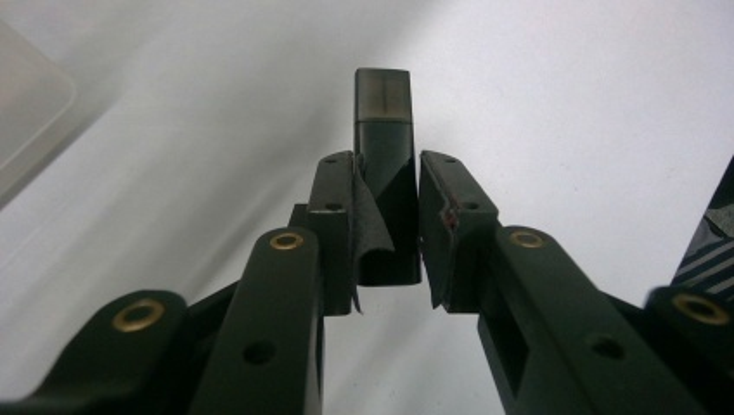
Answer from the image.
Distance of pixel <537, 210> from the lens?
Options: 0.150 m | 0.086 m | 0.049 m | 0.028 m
0.150 m
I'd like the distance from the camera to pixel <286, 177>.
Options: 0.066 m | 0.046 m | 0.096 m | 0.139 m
0.139 m
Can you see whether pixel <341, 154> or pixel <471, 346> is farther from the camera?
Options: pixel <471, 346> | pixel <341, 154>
pixel <471, 346>
